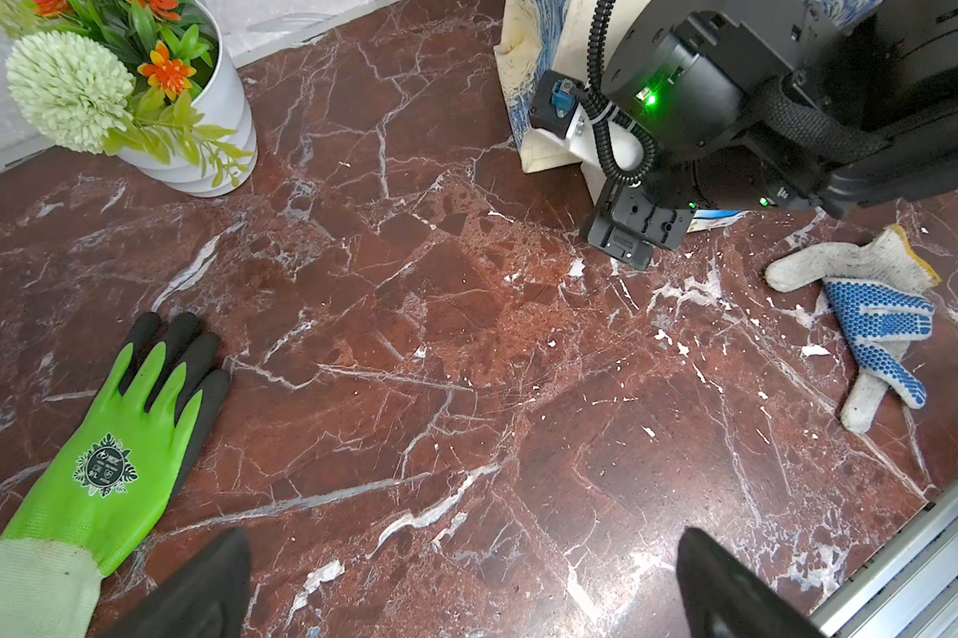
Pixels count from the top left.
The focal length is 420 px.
In the photo, the green glove at pixel x=112, y=456 is found to the left of the gripper.
The photo places the green glove at pixel x=112, y=456 at a depth of 329 mm.
